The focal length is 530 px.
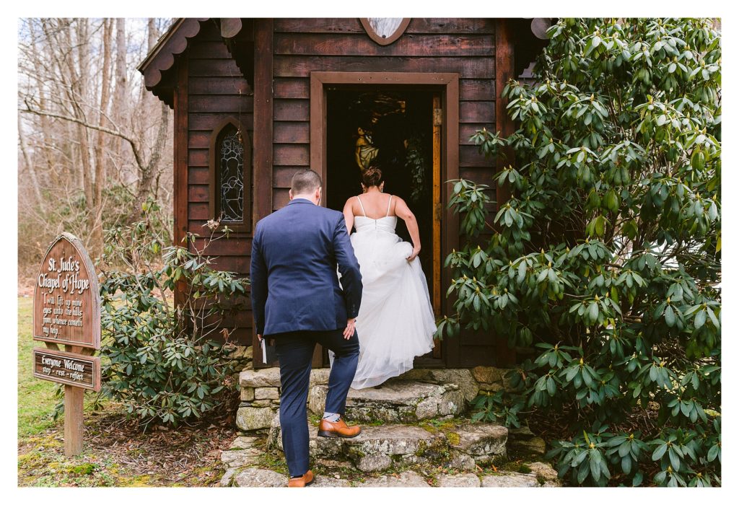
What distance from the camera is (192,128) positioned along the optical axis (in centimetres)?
635

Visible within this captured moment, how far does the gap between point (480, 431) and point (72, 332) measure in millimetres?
3277

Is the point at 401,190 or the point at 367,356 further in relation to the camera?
the point at 401,190

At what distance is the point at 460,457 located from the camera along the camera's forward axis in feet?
12.9

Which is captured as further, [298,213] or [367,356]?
[367,356]

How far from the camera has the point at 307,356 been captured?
11.4ft

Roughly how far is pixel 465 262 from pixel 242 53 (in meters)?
2.92

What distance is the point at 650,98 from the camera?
405 centimetres

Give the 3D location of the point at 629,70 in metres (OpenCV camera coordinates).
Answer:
(2.15, -1.51, 4.41)

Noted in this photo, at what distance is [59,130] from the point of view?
16.1 metres

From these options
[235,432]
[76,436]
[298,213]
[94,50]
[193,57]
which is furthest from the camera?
[94,50]

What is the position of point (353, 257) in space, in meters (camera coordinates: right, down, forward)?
(-0.10, 0.04, 3.54)

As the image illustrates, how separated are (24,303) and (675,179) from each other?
12316 mm

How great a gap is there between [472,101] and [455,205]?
99 cm

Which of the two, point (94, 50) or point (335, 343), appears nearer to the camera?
point (335, 343)

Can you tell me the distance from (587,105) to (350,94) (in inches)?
152

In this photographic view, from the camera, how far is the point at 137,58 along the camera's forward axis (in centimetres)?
1620

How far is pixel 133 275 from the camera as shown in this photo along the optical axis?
17.7 ft

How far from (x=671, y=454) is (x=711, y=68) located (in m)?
2.97

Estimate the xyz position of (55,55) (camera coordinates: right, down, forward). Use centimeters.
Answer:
(-747, -468, 1266)

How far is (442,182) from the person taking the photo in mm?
4949

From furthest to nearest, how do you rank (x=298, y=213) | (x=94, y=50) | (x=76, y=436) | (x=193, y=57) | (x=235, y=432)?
1. (x=94, y=50)
2. (x=193, y=57)
3. (x=235, y=432)
4. (x=76, y=436)
5. (x=298, y=213)

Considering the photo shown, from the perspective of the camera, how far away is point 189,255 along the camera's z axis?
17.0 feet
